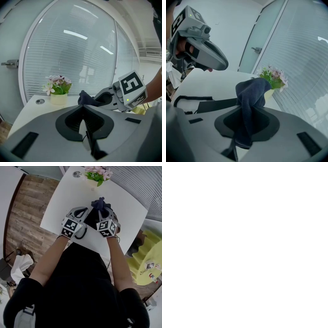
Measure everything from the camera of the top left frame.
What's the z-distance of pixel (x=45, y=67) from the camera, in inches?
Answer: 13.2 inches
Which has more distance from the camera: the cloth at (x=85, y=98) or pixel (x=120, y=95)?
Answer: The cloth at (x=85, y=98)
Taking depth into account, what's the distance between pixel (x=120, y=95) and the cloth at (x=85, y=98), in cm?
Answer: 11.7 centimeters
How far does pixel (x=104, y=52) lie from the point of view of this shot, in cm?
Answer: 50.4 centimeters
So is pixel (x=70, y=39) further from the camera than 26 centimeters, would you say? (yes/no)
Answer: Yes
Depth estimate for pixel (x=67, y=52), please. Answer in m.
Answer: 0.375 meters
